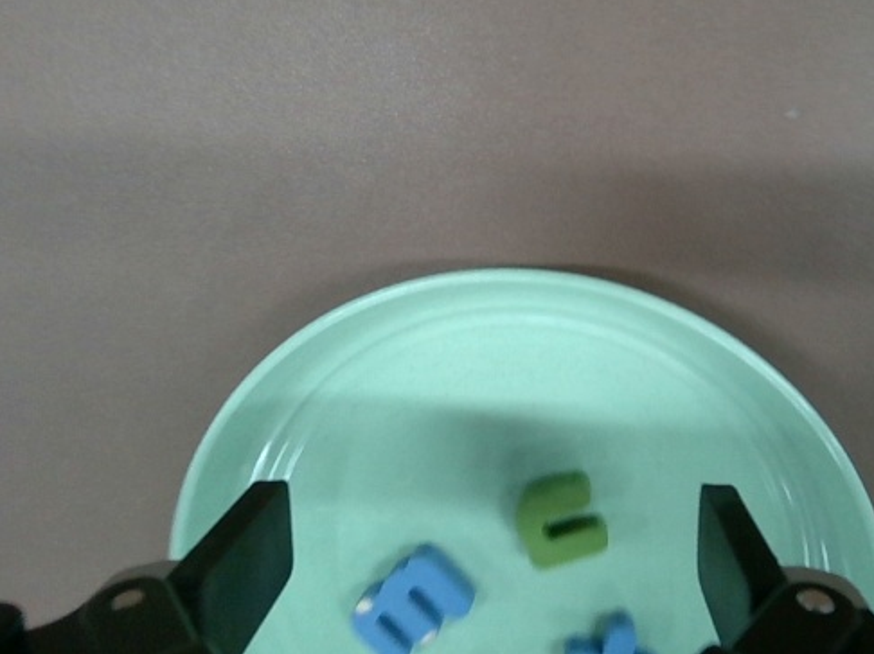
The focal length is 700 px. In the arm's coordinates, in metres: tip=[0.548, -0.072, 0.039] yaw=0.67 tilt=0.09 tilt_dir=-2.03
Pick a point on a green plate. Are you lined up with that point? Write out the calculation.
Green plate: pixel (407, 414)
Where the gripper would land: (514, 450)
Offset right in the picture ≈ -0.032 m
Offset up in the picture ≈ 0.011 m
Picture right, in the arm's axes = (cos(yaw), sin(yaw)) = (cos(0.67), sin(0.67)) = (0.784, 0.621)
Picture up, in the arm's axes = (-sin(yaw), cos(yaw)) = (-0.621, 0.784)
Move = offset right × picture right + offset up × picture up = -0.032 × (0.784, 0.621) + 0.011 × (-0.621, 0.784) = (-0.032, -0.011) m
Target = tip + move = (0.548, -0.072) + (-0.032, -0.011) = (0.516, -0.083) m
Length of the move = √((-0.032)² + (-0.011)²) = 0.034 m
Lined up (within 0.02 m)? 0.034 ≥ 0.02, so no
